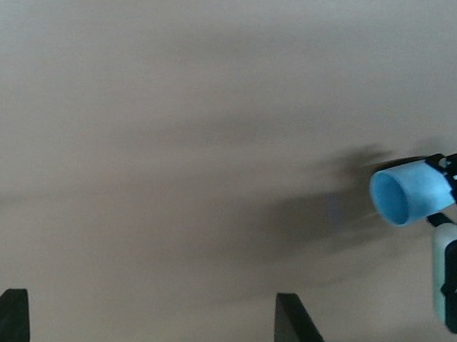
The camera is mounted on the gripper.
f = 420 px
The left-right offset of the light-blue cup at pixel [409, 192] with respect to the end effector is 0.29 meters to the right.
The depth of the light-blue cup at pixel [409, 192] is 0.50 meters.
